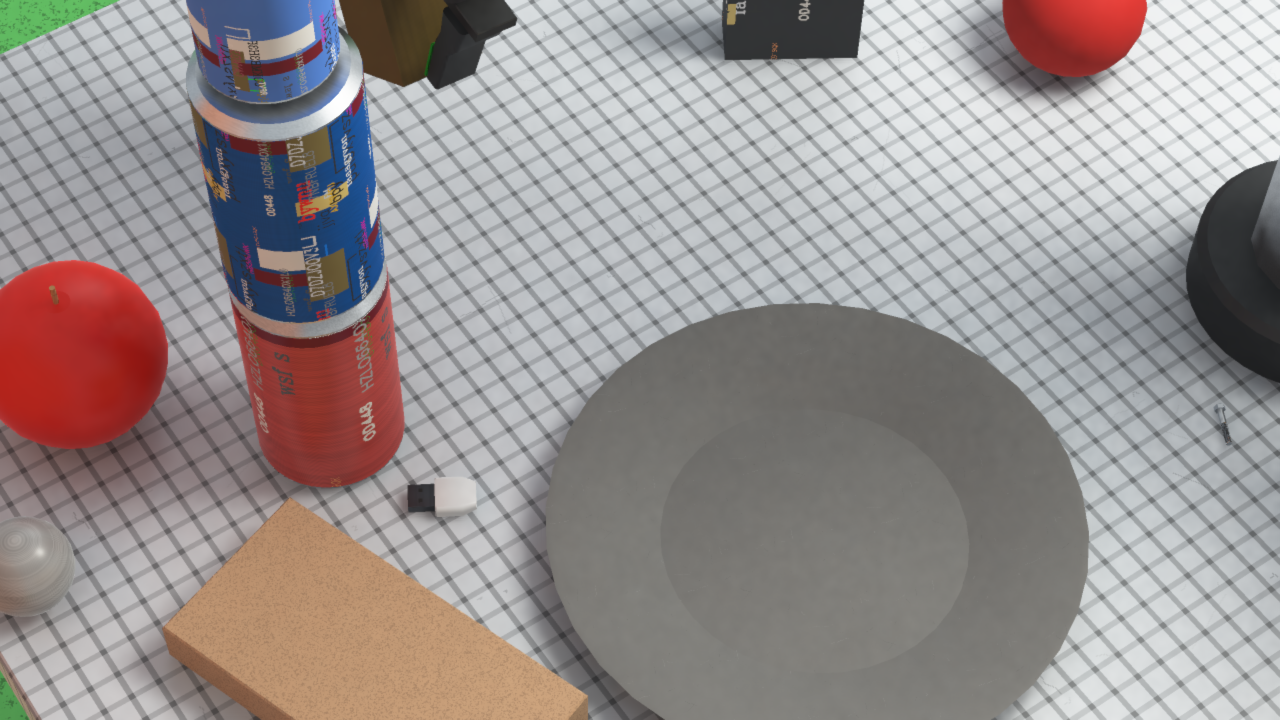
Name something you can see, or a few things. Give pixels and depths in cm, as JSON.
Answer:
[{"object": "can", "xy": [293, 193], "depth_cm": 93.8}, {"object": "bolt", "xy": [1223, 422], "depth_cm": 113.1}]

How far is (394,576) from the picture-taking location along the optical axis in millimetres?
1054

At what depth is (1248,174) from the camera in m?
1.176

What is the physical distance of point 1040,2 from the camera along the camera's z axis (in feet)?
3.981

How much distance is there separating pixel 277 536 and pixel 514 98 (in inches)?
11.37

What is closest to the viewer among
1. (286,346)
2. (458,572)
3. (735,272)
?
(286,346)

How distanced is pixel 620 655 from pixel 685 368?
0.500 ft

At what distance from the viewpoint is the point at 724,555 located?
1.086m

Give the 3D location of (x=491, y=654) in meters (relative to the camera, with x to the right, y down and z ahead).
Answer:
(-0.062, 0.122, 1.033)

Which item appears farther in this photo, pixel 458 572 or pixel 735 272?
pixel 735 272

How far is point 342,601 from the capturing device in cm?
104.7

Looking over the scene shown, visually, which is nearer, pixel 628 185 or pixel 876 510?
pixel 876 510

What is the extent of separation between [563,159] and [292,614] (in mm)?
293

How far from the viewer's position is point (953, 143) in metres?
1.231

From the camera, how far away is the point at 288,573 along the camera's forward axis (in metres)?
1.055

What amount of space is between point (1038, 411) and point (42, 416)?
43.9 cm

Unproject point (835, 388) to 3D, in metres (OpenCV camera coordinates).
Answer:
(0.089, 0.013, 1.134)

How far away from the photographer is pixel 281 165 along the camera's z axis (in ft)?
3.032
